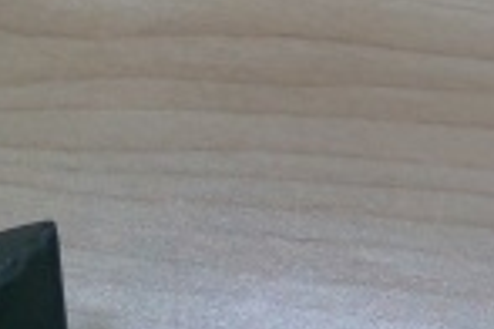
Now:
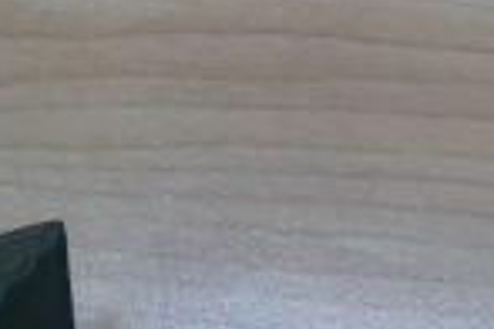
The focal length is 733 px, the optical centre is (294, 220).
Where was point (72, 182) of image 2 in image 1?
[85, 185]
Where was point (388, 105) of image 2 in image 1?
[406, 113]
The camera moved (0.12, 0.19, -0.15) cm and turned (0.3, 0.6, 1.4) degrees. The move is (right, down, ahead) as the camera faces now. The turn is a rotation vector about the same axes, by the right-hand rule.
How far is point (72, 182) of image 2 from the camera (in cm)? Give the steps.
Same point in image 1: (85, 185)
Lens distortion: small
With the camera's turn undone = (85, 185) rotated by (-0.3, -0.6, -1.4) degrees = (76, 194)
Parallax in y = 194 - 182 = 12 px
Pixels from centre = 194 - 220 = -26 px
Depth = (focal length * move down - pixels from centre * move ahead) / parallax = (733 * 0.19 - (-26) * (-0.15)) / 12 = (139.27 - 3.9) / 12 = 135.37 / 12 = 11.3 cm
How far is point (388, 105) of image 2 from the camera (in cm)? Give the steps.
Same point in image 1: (406, 113)
Lens distortion: small
With the camera's turn undone = (406, 113) rotated by (-0.3, -0.6, -1.4) degrees = (395, 114)
Parallax in y = 114 - 105 = 9 px, too small to triangulate
Depth by eye: about 12.7 cm
